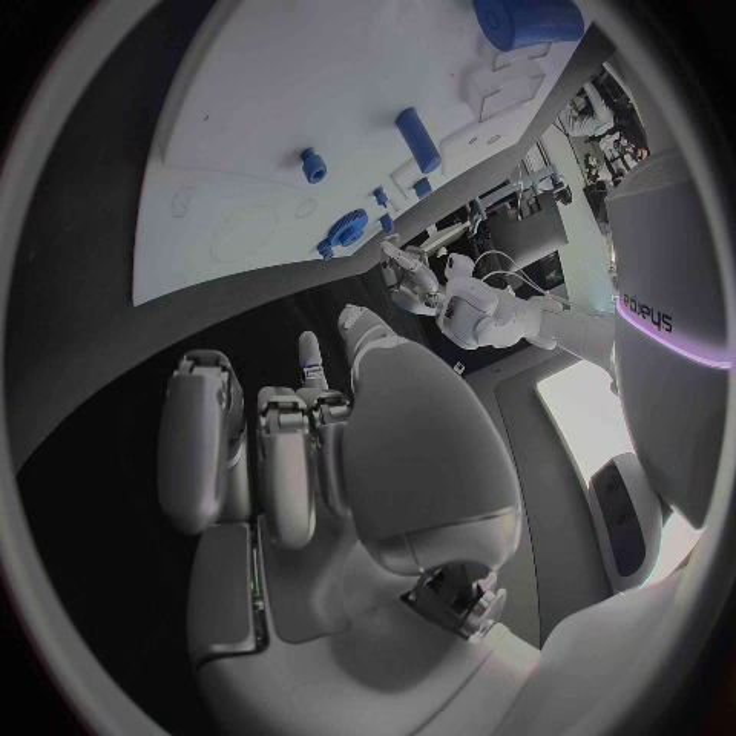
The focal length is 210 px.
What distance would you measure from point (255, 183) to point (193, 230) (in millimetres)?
48

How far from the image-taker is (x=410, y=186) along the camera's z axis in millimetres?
232

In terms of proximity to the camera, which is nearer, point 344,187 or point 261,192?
point 261,192

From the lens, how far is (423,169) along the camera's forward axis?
0.11 m

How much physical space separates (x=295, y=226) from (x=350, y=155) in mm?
90

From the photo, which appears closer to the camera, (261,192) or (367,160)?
(261,192)

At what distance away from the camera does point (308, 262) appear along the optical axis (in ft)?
1.07

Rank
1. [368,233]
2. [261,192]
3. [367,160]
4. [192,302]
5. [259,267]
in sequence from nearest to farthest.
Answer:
[261,192] → [367,160] → [192,302] → [259,267] → [368,233]

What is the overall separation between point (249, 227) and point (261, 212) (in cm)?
1.6

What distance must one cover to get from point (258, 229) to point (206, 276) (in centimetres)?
6.1

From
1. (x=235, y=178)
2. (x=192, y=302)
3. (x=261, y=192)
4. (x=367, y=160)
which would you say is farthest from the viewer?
(x=192, y=302)

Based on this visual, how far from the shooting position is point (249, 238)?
0.500 ft

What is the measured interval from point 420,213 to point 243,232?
440 millimetres

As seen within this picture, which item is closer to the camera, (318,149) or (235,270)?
(318,149)

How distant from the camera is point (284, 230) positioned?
18.2 cm

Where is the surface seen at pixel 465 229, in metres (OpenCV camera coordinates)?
(0.912, -0.981, 1.556)

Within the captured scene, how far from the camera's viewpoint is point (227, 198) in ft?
0.32

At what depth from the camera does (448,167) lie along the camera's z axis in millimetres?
228

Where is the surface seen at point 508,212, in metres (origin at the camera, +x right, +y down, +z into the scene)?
(1.139, -0.969, 1.209)

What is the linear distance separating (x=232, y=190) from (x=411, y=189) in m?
0.24

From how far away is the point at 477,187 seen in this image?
443 millimetres

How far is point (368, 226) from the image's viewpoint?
32.1 cm

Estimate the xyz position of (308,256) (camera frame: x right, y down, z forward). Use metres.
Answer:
(-0.080, -0.131, 0.285)
